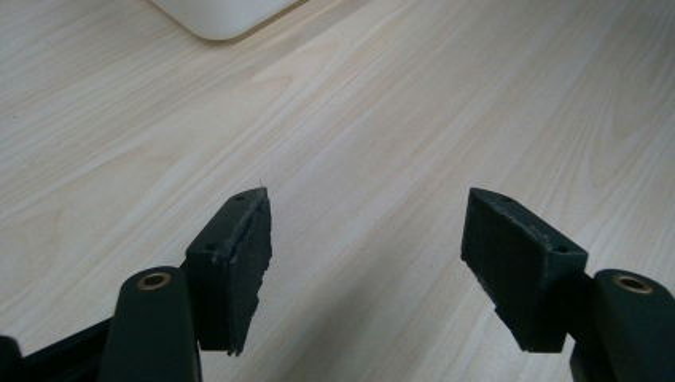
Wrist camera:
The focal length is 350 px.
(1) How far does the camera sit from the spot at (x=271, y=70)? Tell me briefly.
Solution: About 20.5 centimeters from the camera.
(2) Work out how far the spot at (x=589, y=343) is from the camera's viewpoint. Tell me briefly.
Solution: Depth: 6.3 centimeters.
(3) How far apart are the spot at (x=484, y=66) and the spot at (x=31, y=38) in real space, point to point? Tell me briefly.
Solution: 27.6 centimeters
